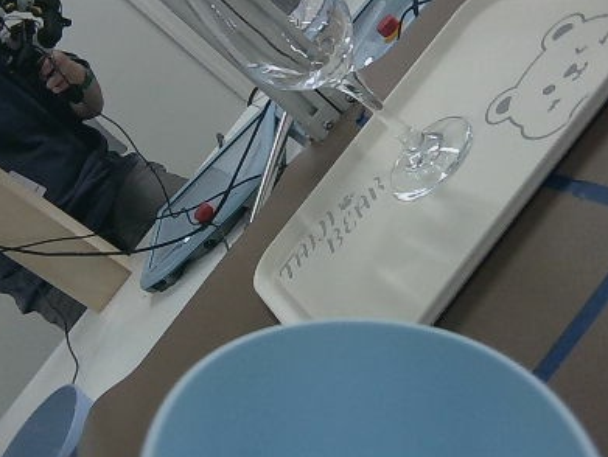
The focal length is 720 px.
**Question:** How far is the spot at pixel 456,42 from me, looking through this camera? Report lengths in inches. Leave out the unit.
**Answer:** 23

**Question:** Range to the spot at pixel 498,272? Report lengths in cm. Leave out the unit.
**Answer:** 38

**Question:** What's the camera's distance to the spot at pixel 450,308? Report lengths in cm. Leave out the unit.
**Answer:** 39

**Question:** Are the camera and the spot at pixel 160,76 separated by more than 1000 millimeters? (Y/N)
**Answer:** Y

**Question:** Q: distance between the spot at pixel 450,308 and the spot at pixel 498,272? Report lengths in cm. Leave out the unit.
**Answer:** 3

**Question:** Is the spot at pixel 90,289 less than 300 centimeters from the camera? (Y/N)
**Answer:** Y

